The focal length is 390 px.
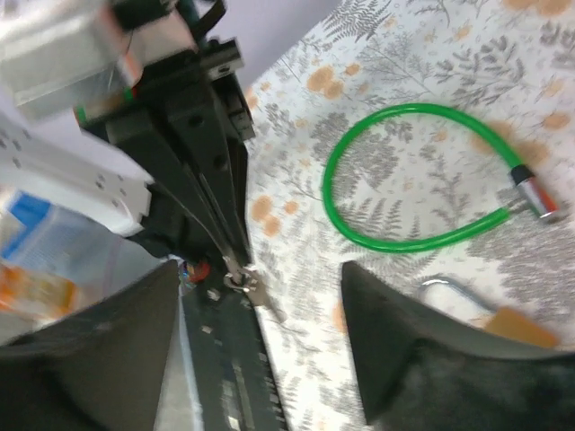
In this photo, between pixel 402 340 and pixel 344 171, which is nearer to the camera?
pixel 402 340

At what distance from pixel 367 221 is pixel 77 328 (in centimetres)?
40.6

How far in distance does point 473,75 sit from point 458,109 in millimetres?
45

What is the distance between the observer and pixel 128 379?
0.293 feet

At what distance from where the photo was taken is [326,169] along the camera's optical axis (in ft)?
1.69

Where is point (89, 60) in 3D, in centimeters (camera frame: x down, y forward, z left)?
(-4.7, 11.3, 6.0)

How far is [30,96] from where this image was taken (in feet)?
0.38

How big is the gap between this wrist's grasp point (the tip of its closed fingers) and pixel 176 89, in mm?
85

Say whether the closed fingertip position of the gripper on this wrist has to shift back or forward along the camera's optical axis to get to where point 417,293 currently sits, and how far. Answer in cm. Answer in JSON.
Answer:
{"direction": "forward", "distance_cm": 24.7}

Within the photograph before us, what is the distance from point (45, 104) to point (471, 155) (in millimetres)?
403

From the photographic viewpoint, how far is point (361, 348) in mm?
119

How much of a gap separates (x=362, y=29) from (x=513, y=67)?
24.1cm

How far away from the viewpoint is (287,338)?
0.46m

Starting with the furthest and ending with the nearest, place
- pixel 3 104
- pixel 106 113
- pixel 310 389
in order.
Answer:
1. pixel 3 104
2. pixel 310 389
3. pixel 106 113

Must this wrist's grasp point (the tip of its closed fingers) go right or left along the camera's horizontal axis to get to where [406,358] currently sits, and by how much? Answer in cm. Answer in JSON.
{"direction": "right", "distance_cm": 3.5}

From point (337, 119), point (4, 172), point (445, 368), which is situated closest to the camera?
point (445, 368)

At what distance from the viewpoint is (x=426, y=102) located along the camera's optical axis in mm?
466

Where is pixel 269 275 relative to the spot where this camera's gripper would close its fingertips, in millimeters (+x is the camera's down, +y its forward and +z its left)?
(60, 368, 15)

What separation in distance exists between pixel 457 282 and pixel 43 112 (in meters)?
0.37

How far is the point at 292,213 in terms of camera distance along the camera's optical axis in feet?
1.75

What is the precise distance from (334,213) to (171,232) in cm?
21.4

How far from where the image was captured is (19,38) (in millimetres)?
104

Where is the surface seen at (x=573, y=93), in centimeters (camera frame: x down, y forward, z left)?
(-11.5, 38.4, -27.0)

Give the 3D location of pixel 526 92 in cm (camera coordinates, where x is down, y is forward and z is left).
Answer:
(-12.6, 41.1, -24.4)

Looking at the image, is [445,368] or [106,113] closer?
[445,368]

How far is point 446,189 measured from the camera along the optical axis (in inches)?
16.54

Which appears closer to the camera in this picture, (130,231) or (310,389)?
(310,389)
